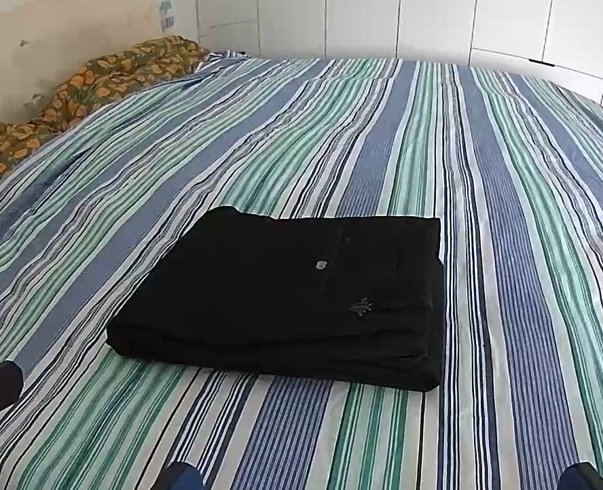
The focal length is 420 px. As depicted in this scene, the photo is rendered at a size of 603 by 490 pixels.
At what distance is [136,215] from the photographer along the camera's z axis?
24.08 inches

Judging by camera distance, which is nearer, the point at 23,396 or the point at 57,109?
the point at 23,396

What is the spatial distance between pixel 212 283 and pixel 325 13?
205.4 centimetres

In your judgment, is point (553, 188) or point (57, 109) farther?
point (57, 109)

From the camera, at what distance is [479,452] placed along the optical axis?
255 mm

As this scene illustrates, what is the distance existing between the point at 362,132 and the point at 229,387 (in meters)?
0.597

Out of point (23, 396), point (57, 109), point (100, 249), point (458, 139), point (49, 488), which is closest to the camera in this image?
point (49, 488)

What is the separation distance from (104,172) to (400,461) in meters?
0.744

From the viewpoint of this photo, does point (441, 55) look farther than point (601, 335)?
Yes

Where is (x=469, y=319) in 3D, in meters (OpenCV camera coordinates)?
(0.160, 0.068, 0.375)

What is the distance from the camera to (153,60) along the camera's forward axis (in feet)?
4.226

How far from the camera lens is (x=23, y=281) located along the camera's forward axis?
519 mm

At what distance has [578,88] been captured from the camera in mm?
1798

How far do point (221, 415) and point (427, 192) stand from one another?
41.6 centimetres

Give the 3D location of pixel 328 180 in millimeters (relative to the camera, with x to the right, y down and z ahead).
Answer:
(38, -97, 628)

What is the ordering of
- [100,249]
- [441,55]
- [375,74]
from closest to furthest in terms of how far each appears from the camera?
1. [100,249]
2. [375,74]
3. [441,55]

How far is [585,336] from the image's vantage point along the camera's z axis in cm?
33.7

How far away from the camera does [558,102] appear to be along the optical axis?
3.652 ft

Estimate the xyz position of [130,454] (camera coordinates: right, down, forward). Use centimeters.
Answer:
(-14.1, 15.2, 28.0)

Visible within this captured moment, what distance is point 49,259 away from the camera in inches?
21.87

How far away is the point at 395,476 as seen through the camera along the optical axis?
248 millimetres

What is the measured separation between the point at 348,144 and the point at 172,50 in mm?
1047

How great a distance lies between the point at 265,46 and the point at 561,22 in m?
1.552
